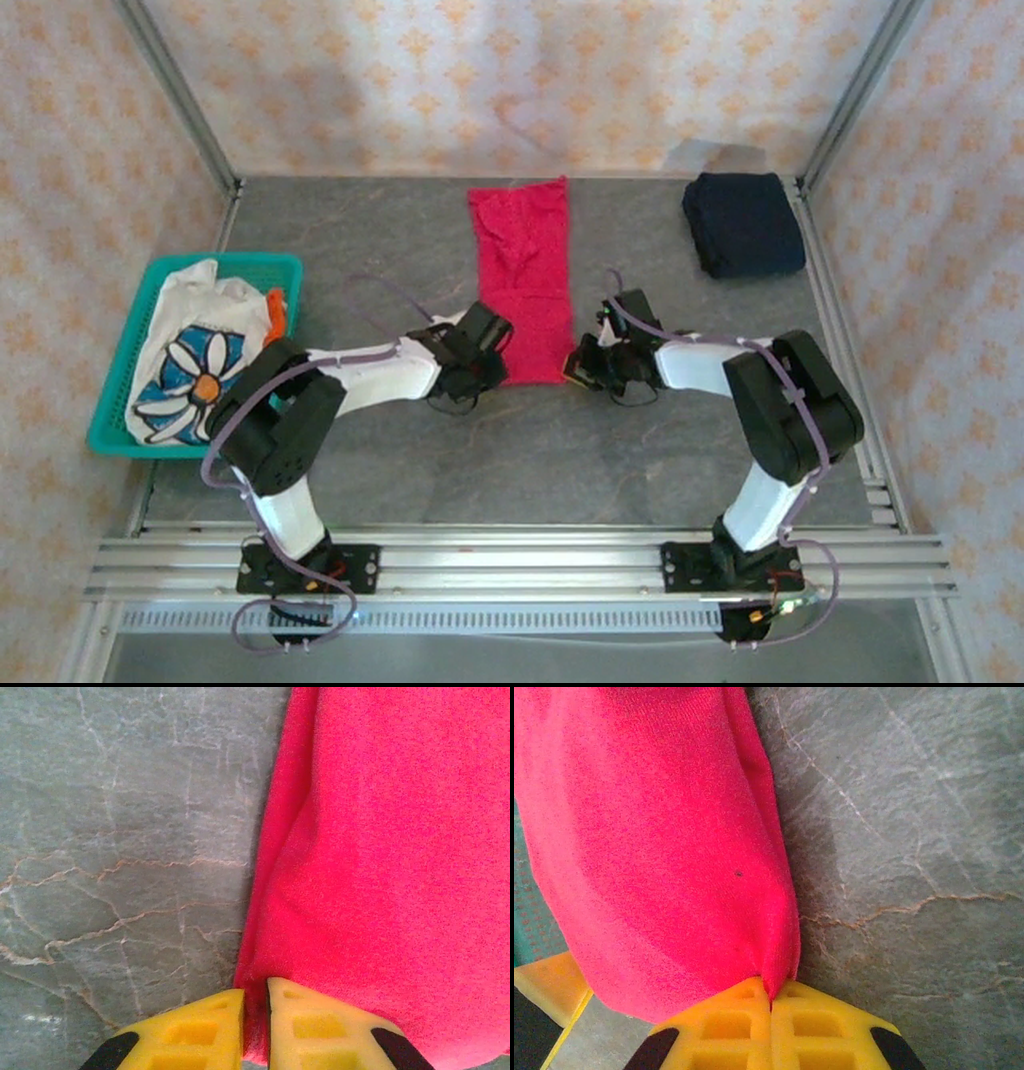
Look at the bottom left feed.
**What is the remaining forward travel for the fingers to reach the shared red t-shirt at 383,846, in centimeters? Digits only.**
3.1

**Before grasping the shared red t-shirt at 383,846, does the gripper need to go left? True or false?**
false

